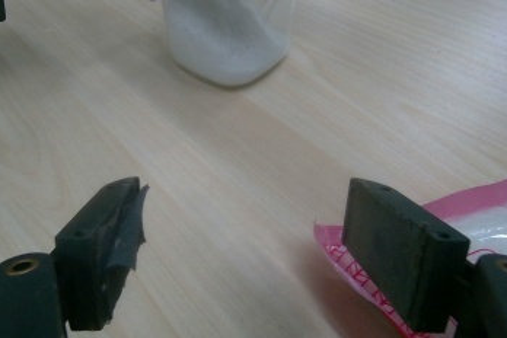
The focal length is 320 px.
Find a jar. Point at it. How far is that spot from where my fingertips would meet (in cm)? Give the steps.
Where the fingertips would meet: at (238, 199), depth ≈ 11.2 cm
Jar: at (228, 34), depth ≈ 18.4 cm
Ahead = object depth − fingertip depth = 18.4 − 11.2 = 7.2 cm
Right of the fingertips ≈ 0.0 cm
Down from the fingertips ≈ -9.1 cm
Straight-line distance = √(ahead² + right² + down²) = √(7.2² + 0.0² + (-9.1)²) = 11.6 cm
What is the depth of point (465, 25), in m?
0.247
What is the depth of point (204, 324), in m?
0.129
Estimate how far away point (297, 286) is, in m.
0.136
